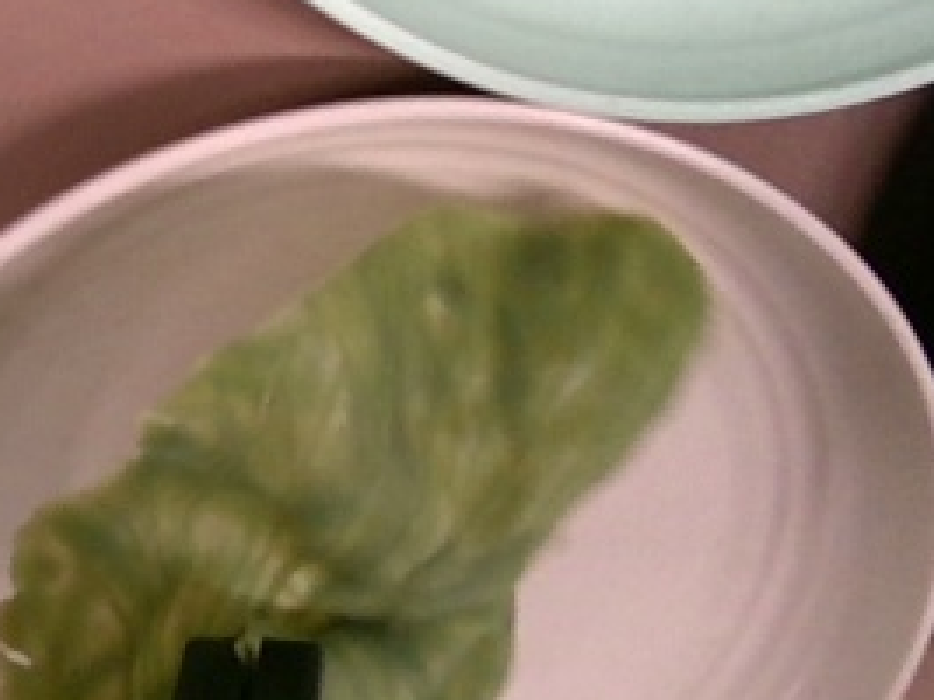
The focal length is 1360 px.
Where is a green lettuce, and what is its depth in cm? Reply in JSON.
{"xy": [351, 481], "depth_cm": 16.0}
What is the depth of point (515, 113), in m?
0.179
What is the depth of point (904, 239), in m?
0.233
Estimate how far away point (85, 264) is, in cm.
19.9
